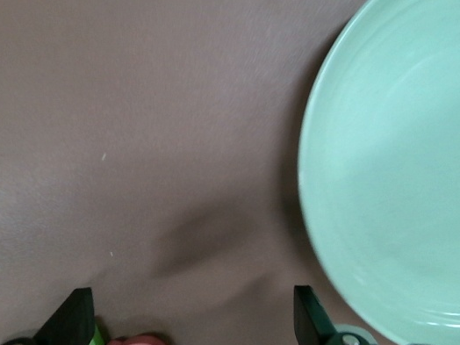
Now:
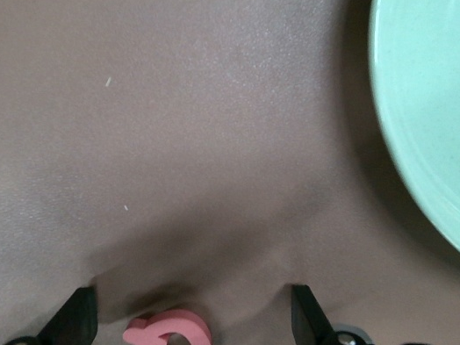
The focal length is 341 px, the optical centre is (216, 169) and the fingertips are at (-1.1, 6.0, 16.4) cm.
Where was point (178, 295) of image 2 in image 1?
[147, 324]
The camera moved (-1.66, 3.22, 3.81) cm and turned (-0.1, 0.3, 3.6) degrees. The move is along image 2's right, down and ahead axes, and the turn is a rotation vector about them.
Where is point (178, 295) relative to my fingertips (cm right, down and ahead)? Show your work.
In image 1: (147, 324)
Lens distortion: small
Without the rotation = (147, 324) rotated by (0.1, -0.3, -3.6) degrees = (155, 328)
Disparity in y = 328 − 295 = 33 px
Pixels from centre = 328 − 169 = 159 px
Depth = (focal length × move down − pixels from centre × move ahead) ÷ disparity = (341 × 3.22 − 159 × 3.81) ÷ 33 = (1098.02 − 605.79) ÷ 33 = 492.23 ÷ 33 = 14.9 cm
Right of the camera = (x − centre x) × depth ÷ focal length = (178 − 216) × 14.9 ÷ 341 = -1.7 cm
Down from the camera = (y − centre y) × depth ÷ focal length = (295 − 169) × 14.9 ÷ 341 = 5.5 cm
From the fingertips = (right, down, depth) − fingertips = (-1.7, 5.5, 14.9) − (-1.1, 6.0, 16.4) = (-0.6, -0.5, -1.5) cm
Is that point where the fingertips would close? yes
